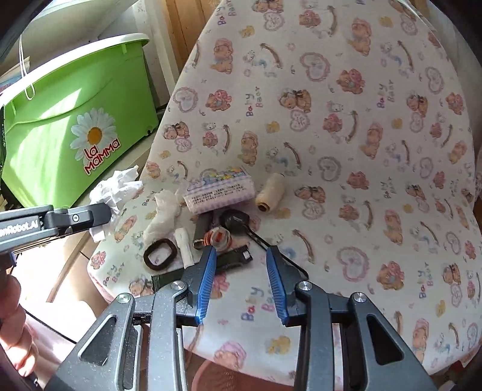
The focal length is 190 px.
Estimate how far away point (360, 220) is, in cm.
17.0
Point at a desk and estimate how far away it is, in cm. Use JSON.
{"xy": [361, 150], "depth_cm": 19.3}
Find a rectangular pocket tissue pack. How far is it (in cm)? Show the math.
Location: (220, 192)
Endpoints: (184, 199), (252, 179)
Size in pixels = √((252 − 184)² + (199 − 179)²) = 71 px
True size ≈ 7.4 cm
Depth = focal length × true size ÷ size in pixels = 190 × 7.4 ÷ 71 = 19.8 cm
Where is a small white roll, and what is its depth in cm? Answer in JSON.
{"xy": [185, 245], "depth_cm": 17.5}
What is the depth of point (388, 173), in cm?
19.4
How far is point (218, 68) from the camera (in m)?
0.184
